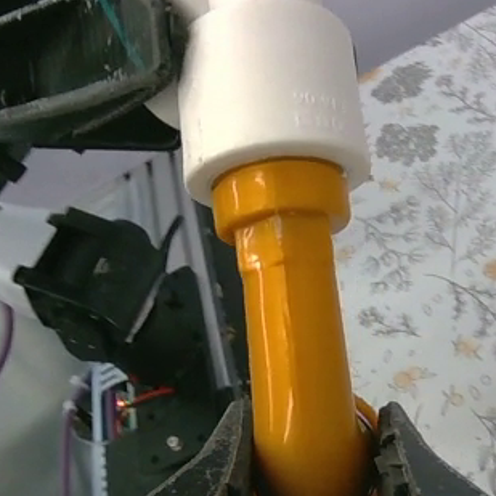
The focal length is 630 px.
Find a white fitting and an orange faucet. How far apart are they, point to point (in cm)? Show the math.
White fitting: pixel (273, 101), depth ≈ 11.7 cm
Orange faucet: pixel (297, 326), depth ≈ 11.9 cm
Offset across the image ≈ 4.2 cm
Depth offset = 11.9 - 11.7 = 0.2 cm
Total distance = sqrt(offset across the image^2 + depth offset^2) = sqrt(4.2^2 + 0.2^2) = 4.2 cm
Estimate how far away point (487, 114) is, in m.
0.542
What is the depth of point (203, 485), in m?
0.095
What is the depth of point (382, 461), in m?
0.112
